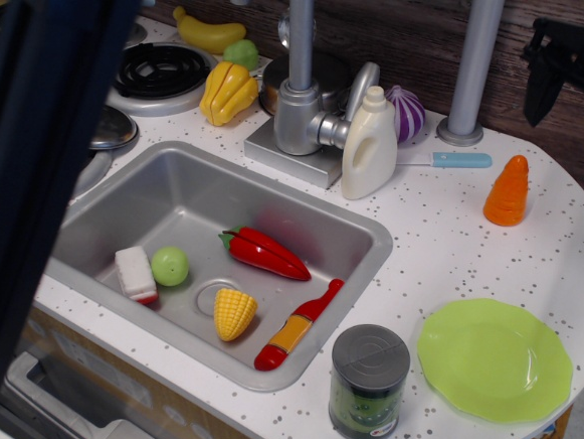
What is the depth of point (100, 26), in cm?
13.1
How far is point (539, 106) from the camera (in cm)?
42.2
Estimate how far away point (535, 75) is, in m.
0.406
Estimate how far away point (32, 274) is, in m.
0.157
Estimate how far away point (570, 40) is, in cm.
38.6
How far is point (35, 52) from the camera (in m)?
0.126
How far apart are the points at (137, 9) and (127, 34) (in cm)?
0.6
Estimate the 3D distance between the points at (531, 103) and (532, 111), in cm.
0.6
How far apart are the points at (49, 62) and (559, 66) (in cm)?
35.7
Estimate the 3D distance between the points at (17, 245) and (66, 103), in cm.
3.8
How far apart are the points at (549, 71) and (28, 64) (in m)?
0.355
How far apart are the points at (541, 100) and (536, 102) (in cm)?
0.4
